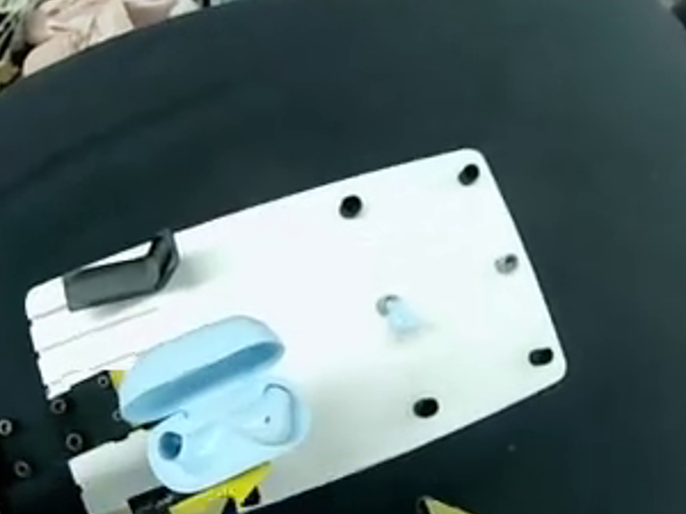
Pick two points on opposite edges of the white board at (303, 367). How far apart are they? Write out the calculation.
Real size ≈ 15.9 cm
Edges: (246, 210), (344, 476)
Apparent size = sqrt((344 - 246)^2 + (476 - 210)^2) = 283 px
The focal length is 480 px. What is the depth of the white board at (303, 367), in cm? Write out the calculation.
Depth = focal length * real size / apparent size = 480 * 15.9 / 283 = 27.0 cm
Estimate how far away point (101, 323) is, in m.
0.25
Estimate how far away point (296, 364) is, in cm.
26.0
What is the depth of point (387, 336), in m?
0.27
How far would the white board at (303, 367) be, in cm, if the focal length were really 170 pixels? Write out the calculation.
Depth = focal length * real size / apparent size = 170 * 15.9 / 283 = 9.6 cm
